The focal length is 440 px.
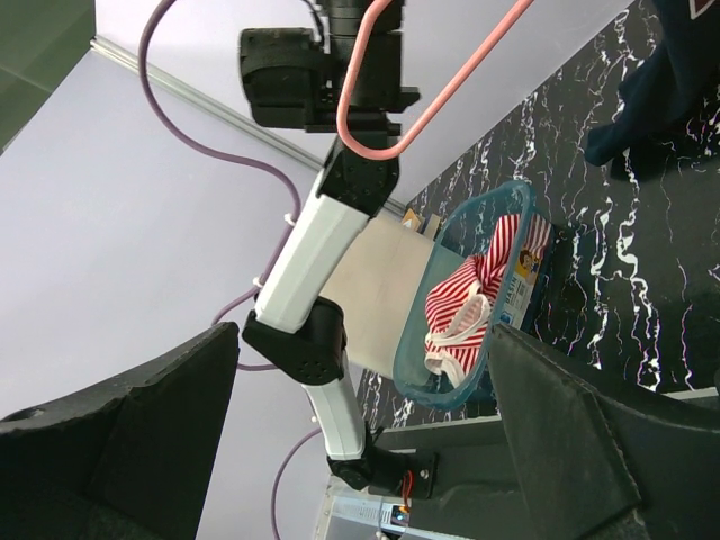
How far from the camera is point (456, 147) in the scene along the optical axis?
1140 mm

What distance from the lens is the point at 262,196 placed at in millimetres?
1178

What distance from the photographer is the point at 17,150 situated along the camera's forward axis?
94.8 centimetres

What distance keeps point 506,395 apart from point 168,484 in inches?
3.64

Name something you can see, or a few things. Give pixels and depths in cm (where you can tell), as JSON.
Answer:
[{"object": "blue basket", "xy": [512, 203], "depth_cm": 70.0}, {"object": "spare pink hanger", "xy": [439, 101]}]

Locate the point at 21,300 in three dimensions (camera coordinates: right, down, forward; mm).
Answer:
(-689, 52, 875)

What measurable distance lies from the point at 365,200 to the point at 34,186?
0.923 metres

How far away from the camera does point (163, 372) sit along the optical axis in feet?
0.327

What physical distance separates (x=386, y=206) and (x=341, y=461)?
0.855m

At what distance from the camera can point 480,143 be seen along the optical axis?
1076mm

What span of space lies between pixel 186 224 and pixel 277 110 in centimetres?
80.9

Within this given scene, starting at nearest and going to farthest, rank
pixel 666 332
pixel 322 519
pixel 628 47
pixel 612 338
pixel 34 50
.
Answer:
pixel 666 332 → pixel 612 338 → pixel 628 47 → pixel 322 519 → pixel 34 50

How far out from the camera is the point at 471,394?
57.7 cm

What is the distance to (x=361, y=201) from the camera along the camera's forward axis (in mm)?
379

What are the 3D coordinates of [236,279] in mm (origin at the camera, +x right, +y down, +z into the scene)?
(-310, 11, 1070)

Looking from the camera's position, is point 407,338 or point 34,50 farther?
point 34,50

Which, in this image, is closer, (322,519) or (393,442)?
(393,442)

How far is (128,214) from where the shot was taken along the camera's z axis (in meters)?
1.013
